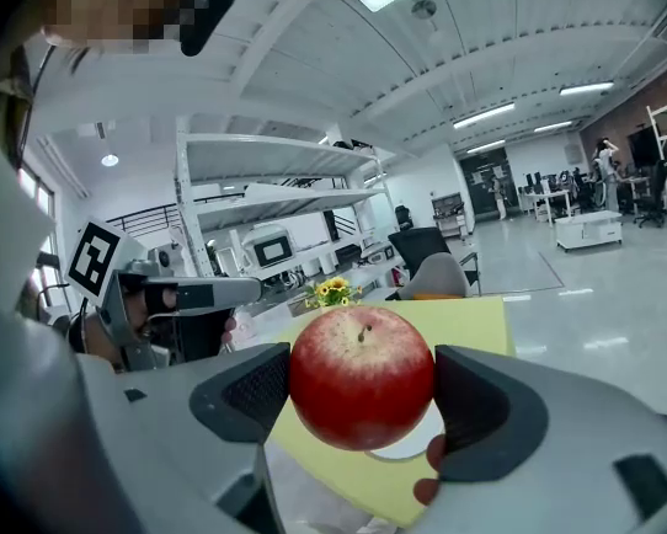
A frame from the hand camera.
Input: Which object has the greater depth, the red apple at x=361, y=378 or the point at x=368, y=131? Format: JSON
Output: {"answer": "point at x=368, y=131"}
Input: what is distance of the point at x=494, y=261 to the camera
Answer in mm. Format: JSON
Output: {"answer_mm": 2318}
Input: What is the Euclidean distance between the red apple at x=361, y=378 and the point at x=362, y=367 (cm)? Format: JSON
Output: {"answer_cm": 0.4}
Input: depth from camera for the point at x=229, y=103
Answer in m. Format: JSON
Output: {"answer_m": 1.380}
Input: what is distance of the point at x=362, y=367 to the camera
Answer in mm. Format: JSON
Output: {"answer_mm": 68}
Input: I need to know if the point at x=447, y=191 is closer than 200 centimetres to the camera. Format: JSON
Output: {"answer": false}
